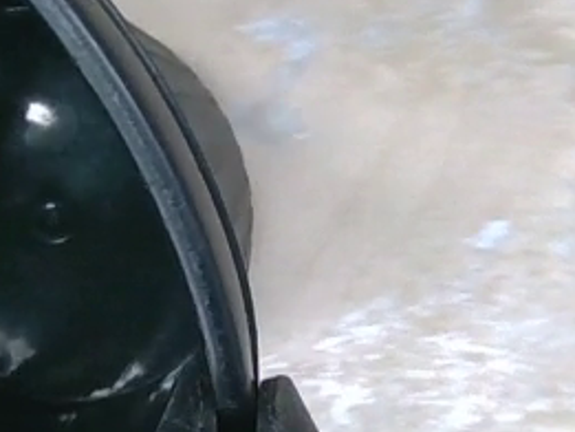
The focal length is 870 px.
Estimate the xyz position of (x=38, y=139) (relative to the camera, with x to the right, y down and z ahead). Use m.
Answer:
(-0.064, -0.019, 0.222)

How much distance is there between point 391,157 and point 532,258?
0.077m

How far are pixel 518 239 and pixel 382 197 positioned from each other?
0.063 meters

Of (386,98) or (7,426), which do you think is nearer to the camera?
(7,426)

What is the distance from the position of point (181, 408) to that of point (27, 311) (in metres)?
0.120

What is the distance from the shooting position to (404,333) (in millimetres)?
398

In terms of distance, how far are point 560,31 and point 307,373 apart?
0.185m

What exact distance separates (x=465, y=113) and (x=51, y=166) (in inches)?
8.30

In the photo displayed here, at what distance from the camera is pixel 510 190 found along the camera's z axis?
1.258ft

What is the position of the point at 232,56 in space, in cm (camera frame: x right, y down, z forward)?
(-2.4, -6.9, 38.4)

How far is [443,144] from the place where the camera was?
383 mm

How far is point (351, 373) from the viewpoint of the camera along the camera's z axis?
403 millimetres

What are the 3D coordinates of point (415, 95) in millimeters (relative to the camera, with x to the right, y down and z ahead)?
(54, -51, 380)

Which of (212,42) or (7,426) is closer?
(7,426)

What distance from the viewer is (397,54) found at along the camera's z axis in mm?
378

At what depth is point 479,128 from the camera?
380 mm

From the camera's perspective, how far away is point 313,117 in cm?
38.5

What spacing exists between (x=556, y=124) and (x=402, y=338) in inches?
4.51

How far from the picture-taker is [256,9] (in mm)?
380

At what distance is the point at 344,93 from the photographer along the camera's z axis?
38.3 cm

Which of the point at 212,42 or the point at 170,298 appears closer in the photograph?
the point at 170,298
